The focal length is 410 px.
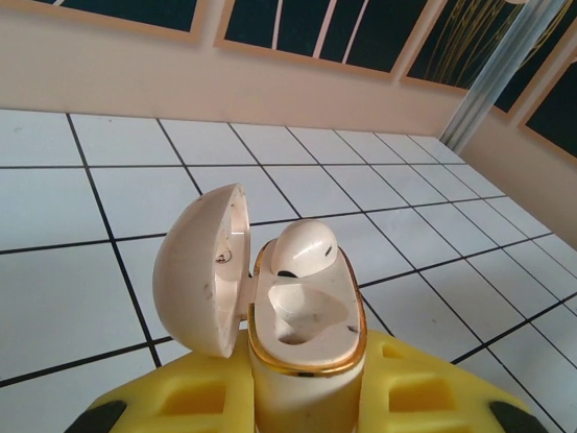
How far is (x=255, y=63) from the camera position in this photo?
1.732 ft

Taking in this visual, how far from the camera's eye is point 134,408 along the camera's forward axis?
0.208ft

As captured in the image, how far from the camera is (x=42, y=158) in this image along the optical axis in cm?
38.0

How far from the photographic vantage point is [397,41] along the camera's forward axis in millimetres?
629

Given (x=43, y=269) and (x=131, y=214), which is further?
(x=131, y=214)

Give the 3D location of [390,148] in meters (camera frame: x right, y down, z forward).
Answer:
(0.180, -0.120, 0.722)

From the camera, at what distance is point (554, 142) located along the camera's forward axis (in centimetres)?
74.5

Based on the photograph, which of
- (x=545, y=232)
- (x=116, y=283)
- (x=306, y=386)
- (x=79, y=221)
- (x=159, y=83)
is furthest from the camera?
(x=545, y=232)

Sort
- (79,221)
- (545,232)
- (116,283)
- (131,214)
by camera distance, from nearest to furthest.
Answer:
(116,283) → (79,221) → (131,214) → (545,232)

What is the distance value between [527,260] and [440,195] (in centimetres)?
15.3

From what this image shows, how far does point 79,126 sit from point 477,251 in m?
0.507

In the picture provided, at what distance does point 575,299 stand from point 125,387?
63.5 centimetres

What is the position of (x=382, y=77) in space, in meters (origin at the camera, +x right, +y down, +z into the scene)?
(0.154, -0.228, 0.668)

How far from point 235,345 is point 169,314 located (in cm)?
1.4

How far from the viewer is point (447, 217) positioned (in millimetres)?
595

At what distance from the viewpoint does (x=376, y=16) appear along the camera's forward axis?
0.575m

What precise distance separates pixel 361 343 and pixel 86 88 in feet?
1.521

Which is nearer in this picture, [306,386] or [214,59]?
[306,386]

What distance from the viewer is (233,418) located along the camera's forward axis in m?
0.062

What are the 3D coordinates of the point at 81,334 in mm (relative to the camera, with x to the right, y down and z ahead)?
(-133, 76, 268)

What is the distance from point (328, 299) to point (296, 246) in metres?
0.013

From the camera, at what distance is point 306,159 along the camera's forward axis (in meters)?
0.572

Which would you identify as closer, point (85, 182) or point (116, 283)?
point (116, 283)
